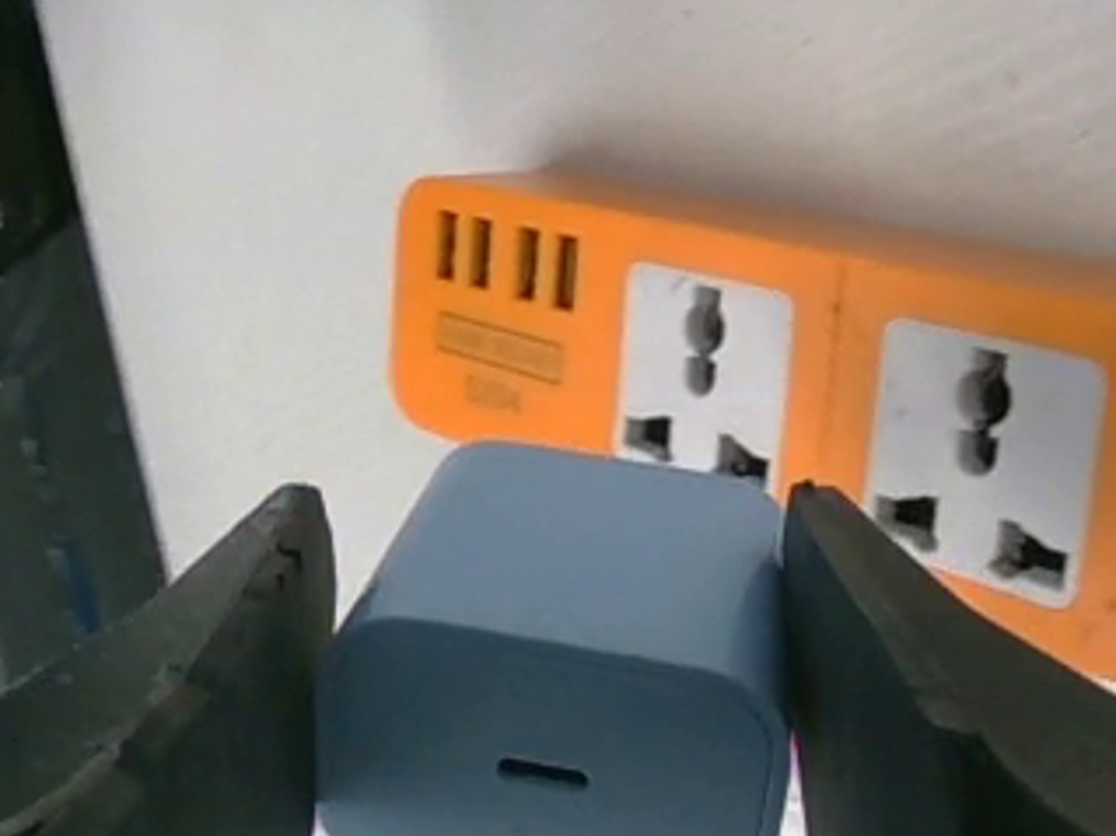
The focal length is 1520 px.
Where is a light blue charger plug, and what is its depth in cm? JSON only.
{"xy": [551, 680], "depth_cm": 12.9}
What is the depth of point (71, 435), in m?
0.458
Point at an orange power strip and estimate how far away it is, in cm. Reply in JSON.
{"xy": [1037, 400], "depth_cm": 19.7}
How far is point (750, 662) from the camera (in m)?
0.130
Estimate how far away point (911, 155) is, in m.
0.242
